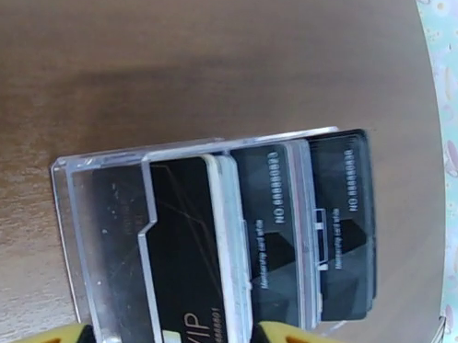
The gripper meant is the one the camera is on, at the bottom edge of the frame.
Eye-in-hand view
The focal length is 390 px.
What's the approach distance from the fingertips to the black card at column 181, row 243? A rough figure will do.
5 cm
